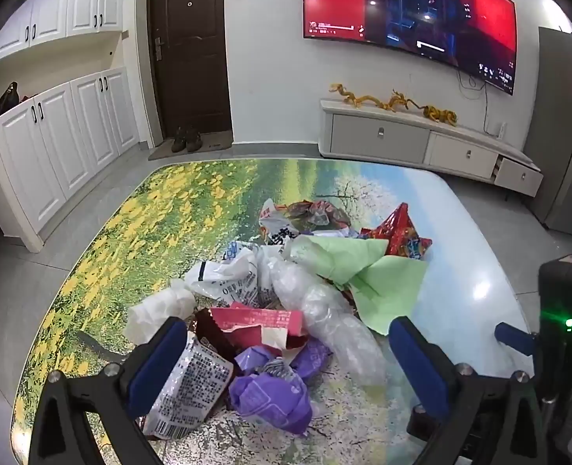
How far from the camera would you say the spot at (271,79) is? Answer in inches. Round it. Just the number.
51
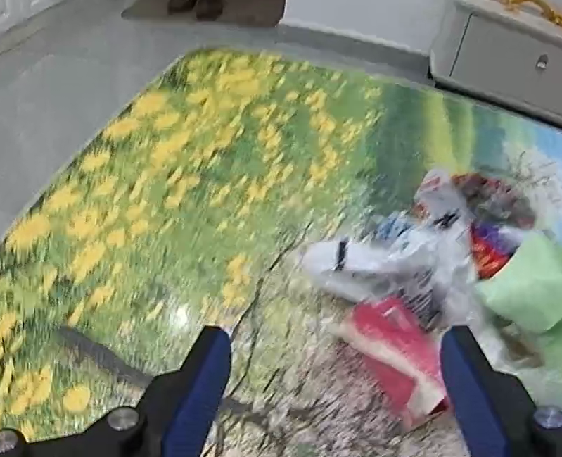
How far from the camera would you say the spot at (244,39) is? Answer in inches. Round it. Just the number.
65
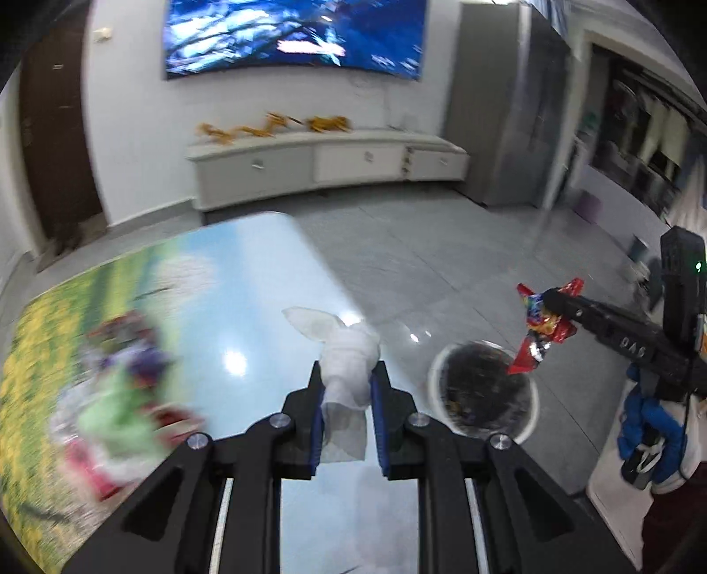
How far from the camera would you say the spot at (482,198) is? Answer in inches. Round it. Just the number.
68
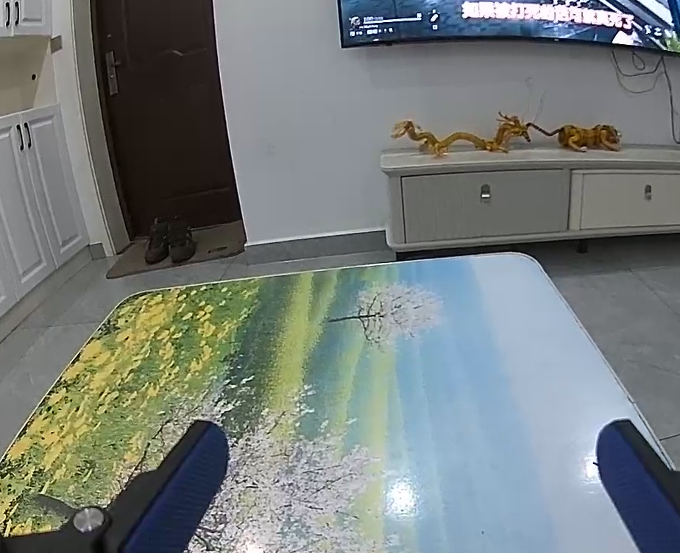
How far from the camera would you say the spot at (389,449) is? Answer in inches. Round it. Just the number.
12
